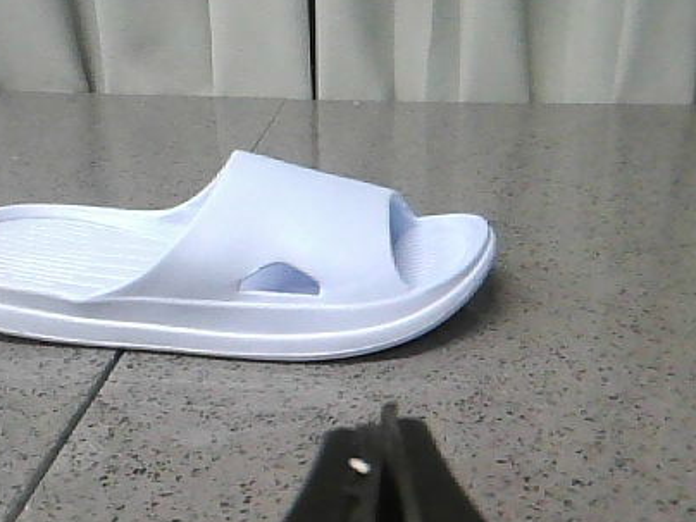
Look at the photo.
How far from the surface at (42, 59) is the surface at (441, 441) (inches)? Format: JSON
Answer: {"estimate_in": 23.9}
The surface at (486, 242) or the surface at (42, 59): which one is farther away from the camera? Format: JSON
Answer: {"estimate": "surface at (42, 59)"}
From where this photo was taken, how far away is the surface at (149, 45) (inches)? Format: JSON
Answer: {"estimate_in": 29.4}
